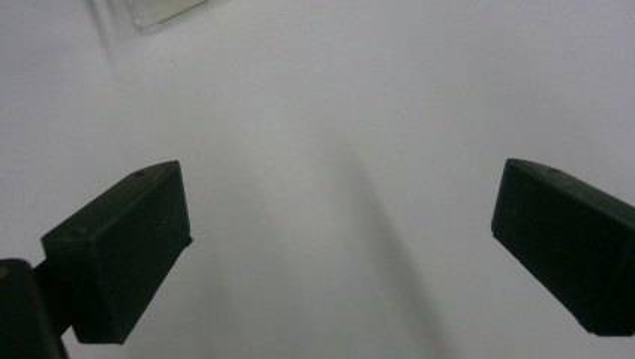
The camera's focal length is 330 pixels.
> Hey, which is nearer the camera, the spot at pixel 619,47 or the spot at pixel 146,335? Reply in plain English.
Of the spot at pixel 619,47 and the spot at pixel 146,335, the camera is closer to the spot at pixel 146,335.
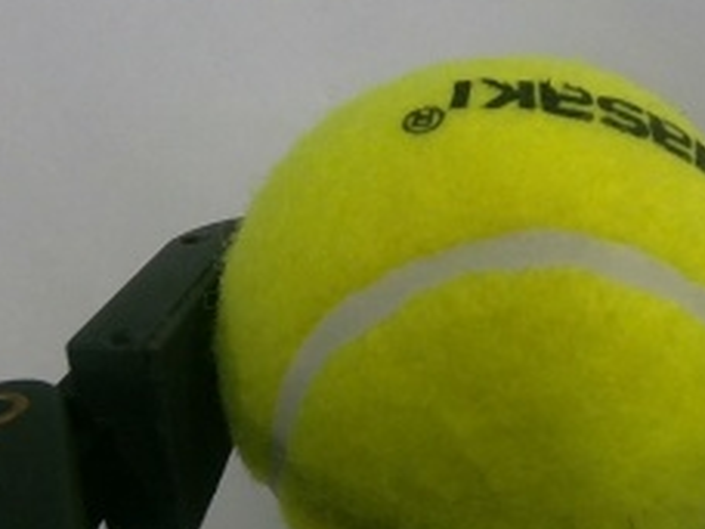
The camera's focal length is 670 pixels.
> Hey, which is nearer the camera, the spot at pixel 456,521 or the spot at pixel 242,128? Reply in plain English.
Of the spot at pixel 456,521 and the spot at pixel 242,128, the camera is closer to the spot at pixel 456,521.
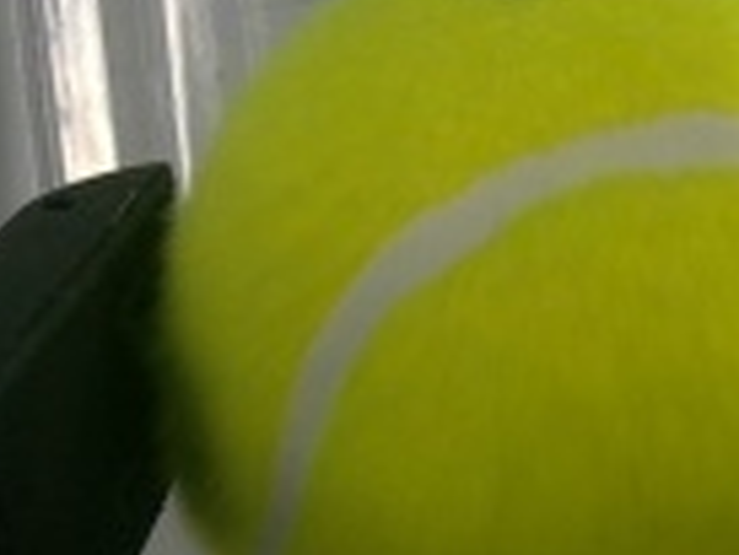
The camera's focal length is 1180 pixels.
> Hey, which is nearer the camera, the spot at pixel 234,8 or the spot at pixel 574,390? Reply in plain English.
Of the spot at pixel 234,8 and the spot at pixel 574,390, the camera is closer to the spot at pixel 574,390.
